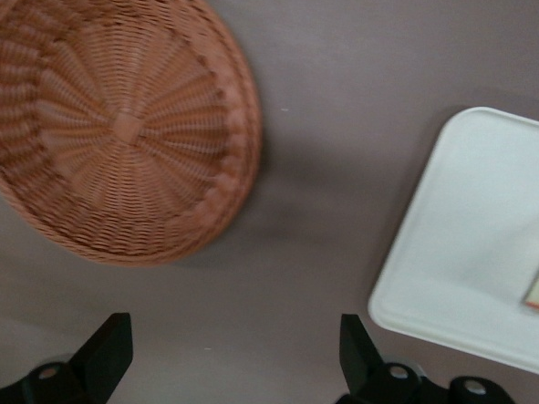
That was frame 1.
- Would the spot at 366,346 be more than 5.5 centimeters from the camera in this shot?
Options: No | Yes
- Yes
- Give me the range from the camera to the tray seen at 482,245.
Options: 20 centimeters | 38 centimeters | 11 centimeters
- 38 centimeters
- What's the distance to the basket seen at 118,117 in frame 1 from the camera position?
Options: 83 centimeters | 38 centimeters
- 38 centimeters
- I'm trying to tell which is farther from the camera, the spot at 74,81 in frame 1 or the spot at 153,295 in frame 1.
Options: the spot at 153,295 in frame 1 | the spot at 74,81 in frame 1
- the spot at 153,295 in frame 1
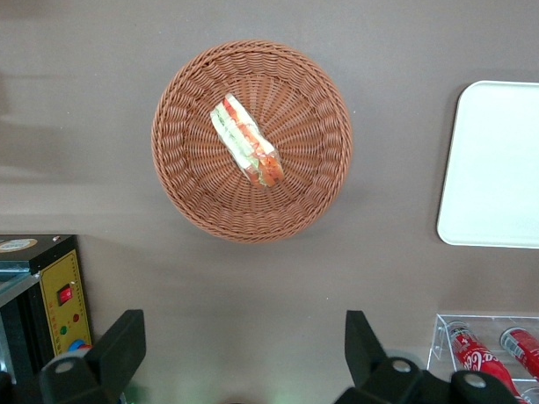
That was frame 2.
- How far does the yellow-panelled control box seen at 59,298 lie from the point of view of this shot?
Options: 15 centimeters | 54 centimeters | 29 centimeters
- 54 centimeters
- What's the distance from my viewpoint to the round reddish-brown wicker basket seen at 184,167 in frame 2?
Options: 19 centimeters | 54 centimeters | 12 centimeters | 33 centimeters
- 54 centimeters
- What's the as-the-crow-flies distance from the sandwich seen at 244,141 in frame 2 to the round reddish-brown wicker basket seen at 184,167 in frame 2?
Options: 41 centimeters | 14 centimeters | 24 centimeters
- 14 centimeters
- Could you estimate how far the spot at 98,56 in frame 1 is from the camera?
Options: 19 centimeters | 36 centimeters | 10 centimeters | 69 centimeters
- 36 centimeters
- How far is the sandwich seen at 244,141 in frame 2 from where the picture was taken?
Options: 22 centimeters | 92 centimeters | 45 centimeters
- 45 centimeters
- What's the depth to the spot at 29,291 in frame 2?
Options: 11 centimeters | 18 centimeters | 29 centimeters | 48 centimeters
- 48 centimeters
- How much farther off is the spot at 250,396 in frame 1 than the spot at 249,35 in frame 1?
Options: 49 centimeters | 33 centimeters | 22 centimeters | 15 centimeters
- 15 centimeters
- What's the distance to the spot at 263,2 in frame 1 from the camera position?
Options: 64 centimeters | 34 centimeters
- 34 centimeters
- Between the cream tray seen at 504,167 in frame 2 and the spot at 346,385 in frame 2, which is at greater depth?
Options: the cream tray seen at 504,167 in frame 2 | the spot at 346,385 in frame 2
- the spot at 346,385 in frame 2
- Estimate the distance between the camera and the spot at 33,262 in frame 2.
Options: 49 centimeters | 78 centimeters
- 49 centimeters
